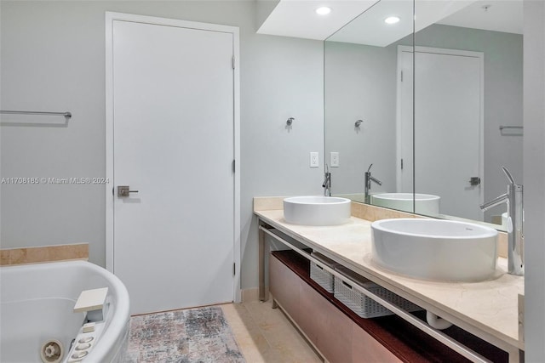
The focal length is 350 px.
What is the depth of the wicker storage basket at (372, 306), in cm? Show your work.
Endpoints: (335, 266), (419, 310)
Physical size ≈ 39.5 cm
Size in the image = √((419 - 335)² + (310 - 266)²) = 95 px
Distance = focal length · physical size / size in the image = 350 · 39.5 / 95 = 145.5 cm
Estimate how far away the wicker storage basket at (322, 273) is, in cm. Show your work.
Endpoints: (313, 251), (333, 293)
Physical size ≈ 24.4 cm
Size in the image = √((333 - 313)² + (293 - 251)²) = 47 px
Distance = focal length · physical size / size in the image = 350 · 24.4 / 47 = 181.7 cm
